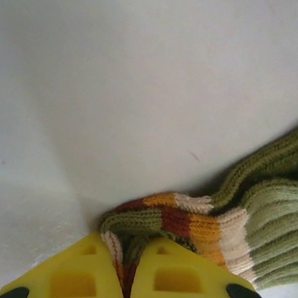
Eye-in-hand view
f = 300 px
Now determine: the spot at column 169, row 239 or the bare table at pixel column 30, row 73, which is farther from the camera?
spot at column 169, row 239

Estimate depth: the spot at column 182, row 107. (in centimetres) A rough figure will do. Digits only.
7

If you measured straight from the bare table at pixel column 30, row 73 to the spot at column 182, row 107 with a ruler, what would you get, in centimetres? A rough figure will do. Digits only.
4

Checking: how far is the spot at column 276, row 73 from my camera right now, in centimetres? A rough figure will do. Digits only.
8

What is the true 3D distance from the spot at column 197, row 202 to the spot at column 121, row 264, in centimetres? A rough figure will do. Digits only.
3

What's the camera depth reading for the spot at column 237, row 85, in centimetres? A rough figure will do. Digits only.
8

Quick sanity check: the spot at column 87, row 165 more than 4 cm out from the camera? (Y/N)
Y.

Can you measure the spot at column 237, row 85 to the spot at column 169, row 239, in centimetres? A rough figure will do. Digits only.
5

